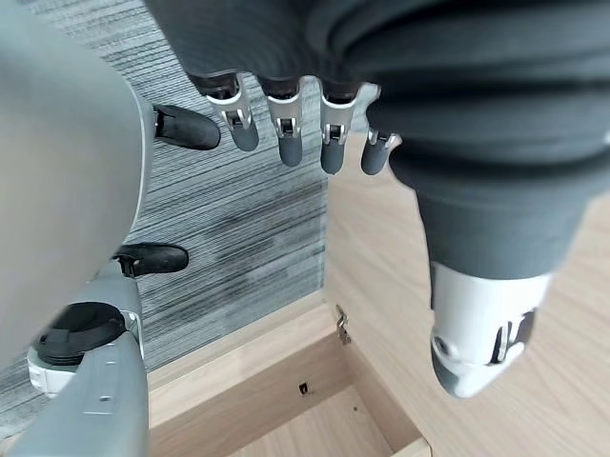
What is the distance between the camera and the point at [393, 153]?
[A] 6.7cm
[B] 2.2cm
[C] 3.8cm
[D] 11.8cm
[A]
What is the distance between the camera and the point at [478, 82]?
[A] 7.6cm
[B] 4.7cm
[B]
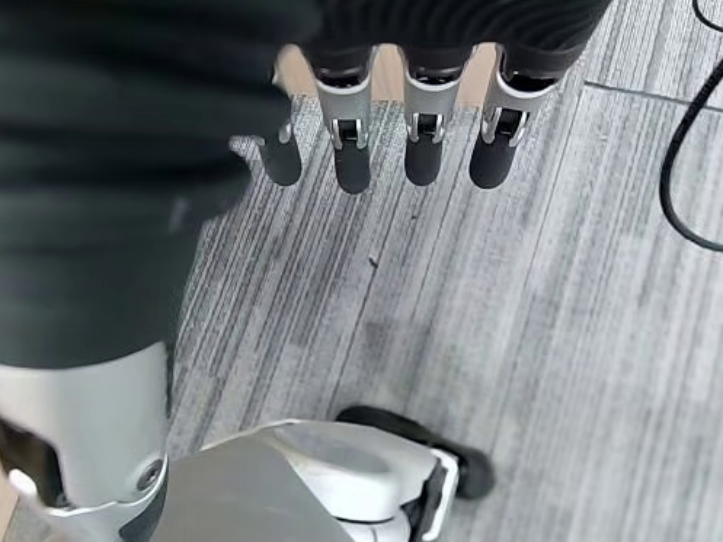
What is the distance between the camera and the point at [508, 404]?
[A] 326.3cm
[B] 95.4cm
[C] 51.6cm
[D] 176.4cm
[C]
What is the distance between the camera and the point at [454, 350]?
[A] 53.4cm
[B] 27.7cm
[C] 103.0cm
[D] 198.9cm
[A]
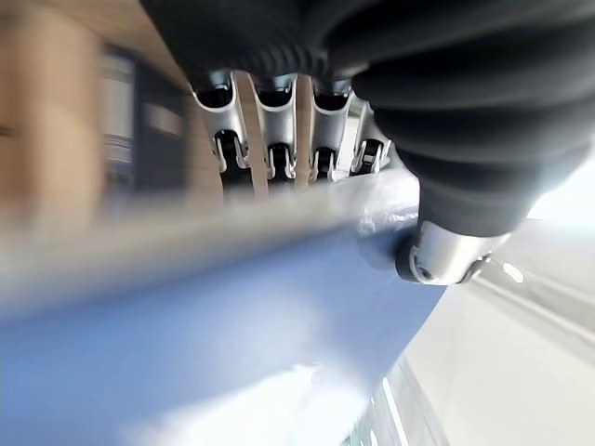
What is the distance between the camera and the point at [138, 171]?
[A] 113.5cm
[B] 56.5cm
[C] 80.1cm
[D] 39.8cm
[B]
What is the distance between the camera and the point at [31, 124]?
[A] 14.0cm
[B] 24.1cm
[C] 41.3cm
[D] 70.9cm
[C]
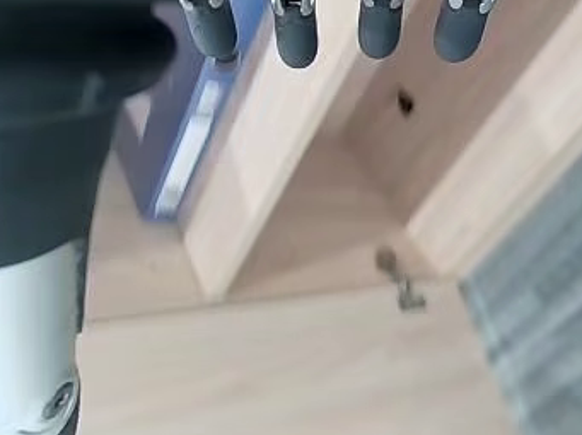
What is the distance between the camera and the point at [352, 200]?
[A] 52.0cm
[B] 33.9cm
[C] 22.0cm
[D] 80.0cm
[D]
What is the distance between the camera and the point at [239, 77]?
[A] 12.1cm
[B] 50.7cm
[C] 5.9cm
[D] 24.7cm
[B]
